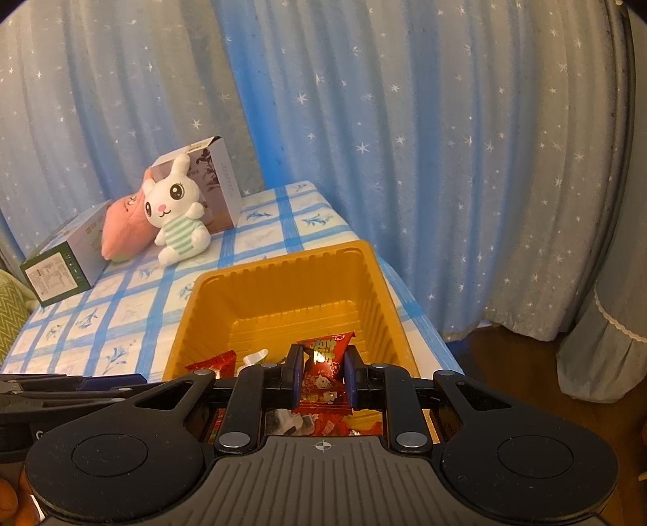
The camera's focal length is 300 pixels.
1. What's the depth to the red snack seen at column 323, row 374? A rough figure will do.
13cm.
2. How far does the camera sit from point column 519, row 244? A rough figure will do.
90cm.
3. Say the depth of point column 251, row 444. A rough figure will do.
6cm.
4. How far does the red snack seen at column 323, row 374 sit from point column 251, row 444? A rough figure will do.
8cm.
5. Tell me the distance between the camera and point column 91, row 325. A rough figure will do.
43cm.
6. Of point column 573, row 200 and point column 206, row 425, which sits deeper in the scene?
Point column 573, row 200.
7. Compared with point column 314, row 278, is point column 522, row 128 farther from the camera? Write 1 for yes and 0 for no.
1
